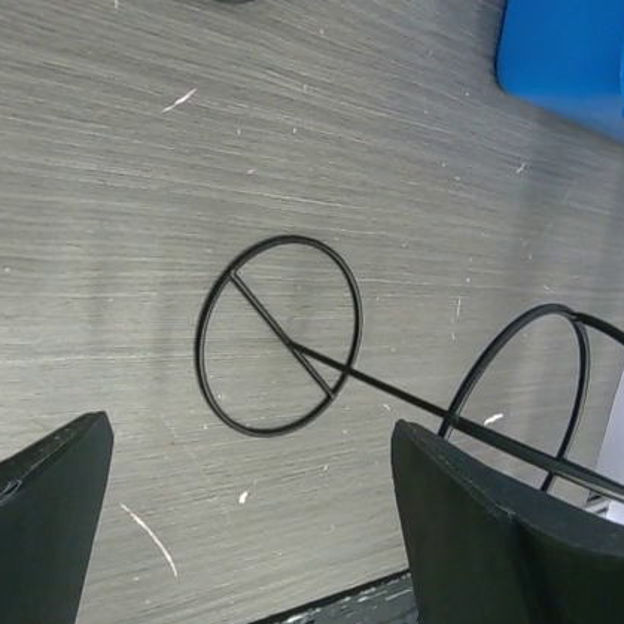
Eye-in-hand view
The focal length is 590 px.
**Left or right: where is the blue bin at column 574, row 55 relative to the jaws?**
right

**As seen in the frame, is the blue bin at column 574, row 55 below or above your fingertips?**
above

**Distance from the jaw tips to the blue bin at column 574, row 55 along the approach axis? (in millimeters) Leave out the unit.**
336

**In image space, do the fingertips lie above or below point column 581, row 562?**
above

